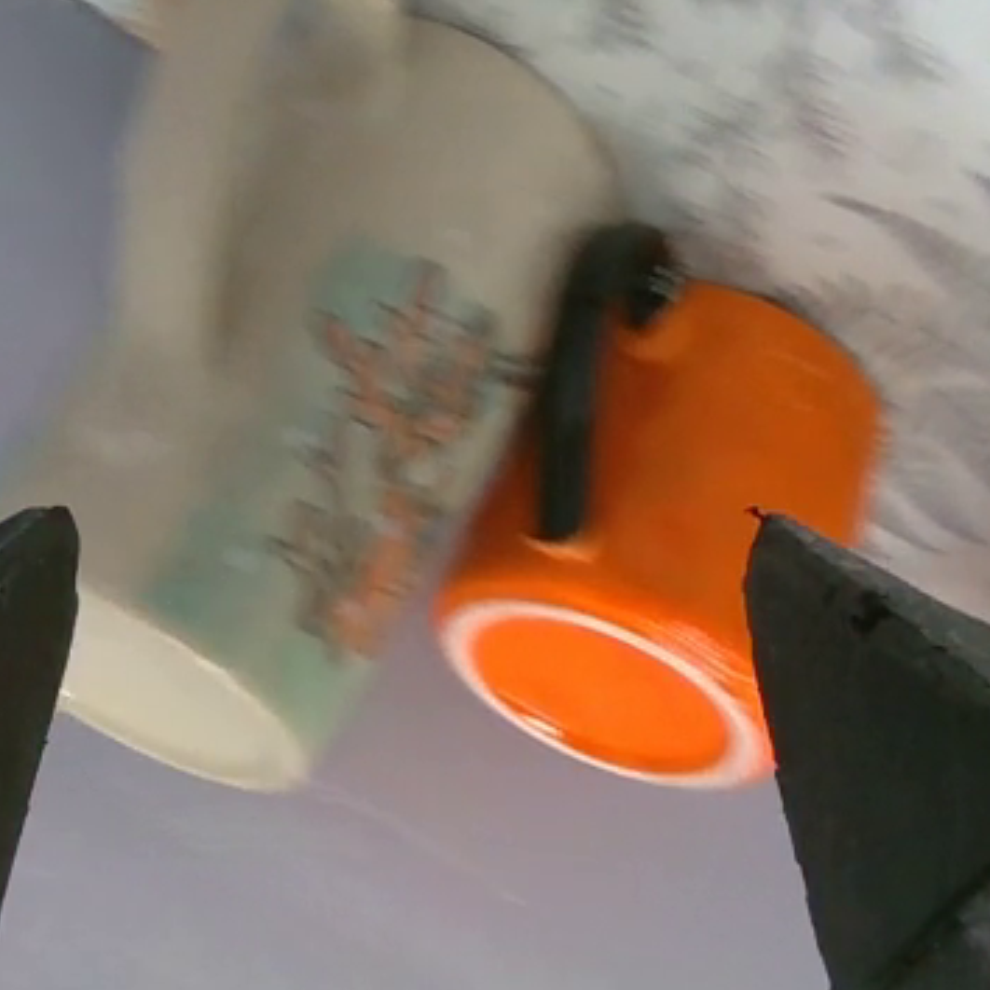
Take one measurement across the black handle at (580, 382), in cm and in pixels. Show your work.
Real size ≈ 5.7 cm
Edge pixels: (539, 485), (644, 225)
Size in the image = √((644 − 539)² + (485 − 225)²) = 280 px
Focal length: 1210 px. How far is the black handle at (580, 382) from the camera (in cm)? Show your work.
Depth = focal length × real size ÷ size in the image = 1210 × 5.7 ÷ 280 = 24.6 cm
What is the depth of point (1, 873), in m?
0.12
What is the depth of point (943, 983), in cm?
9.2
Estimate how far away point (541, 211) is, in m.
0.24
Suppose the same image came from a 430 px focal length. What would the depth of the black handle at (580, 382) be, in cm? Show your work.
Depth = focal length × real size ÷ size in the image = 430 × 5.7 ÷ 280 = 8.8 cm
